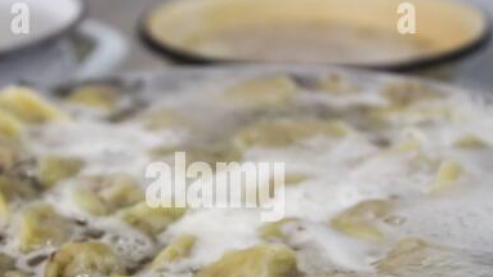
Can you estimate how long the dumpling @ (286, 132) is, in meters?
0.065
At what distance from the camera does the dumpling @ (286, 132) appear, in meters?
0.820
